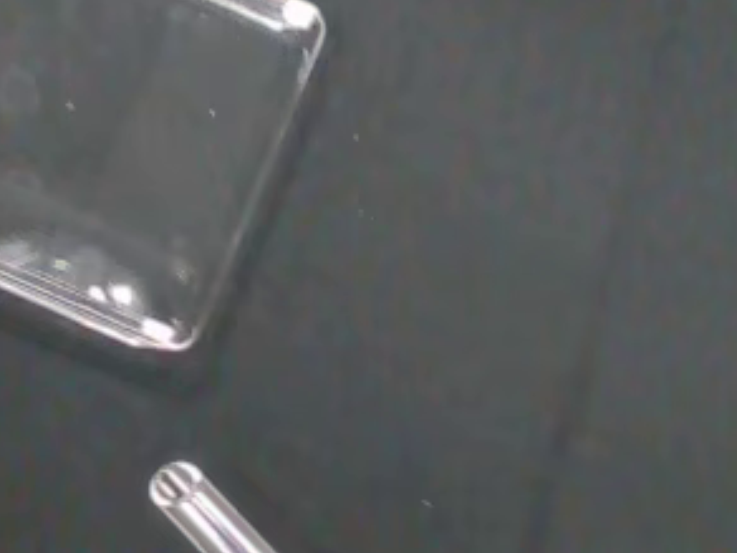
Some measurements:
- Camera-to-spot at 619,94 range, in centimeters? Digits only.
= 40.5
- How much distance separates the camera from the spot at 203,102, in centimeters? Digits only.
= 37.4
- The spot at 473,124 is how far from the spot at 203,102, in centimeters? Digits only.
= 6.9
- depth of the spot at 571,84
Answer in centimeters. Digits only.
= 40.2
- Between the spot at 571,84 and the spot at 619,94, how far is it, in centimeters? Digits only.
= 1.3
